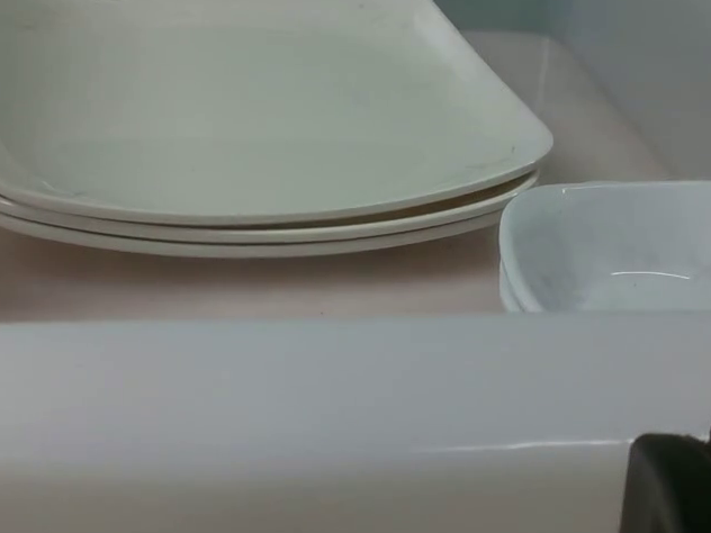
Distance from camera: which is greater, the surface at column 642, row 102 or the surface at column 295, row 280?
surface at column 642, row 102

Estimate how far from the lens the surface at column 37, row 117 is. Measure in m. Round it.
0.46

Can you tell me whether the surface at column 18, row 240 or the surface at column 417, row 19 is closer to the camera?
surface at column 18, row 240

